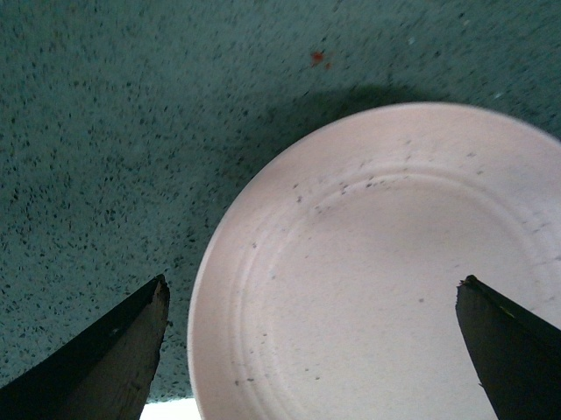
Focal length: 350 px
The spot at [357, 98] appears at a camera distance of 7.6 in.
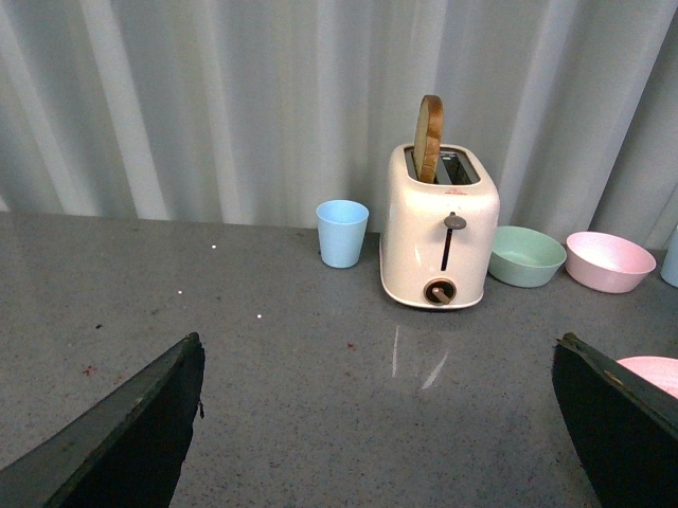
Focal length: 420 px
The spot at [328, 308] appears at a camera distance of 21.9 in.
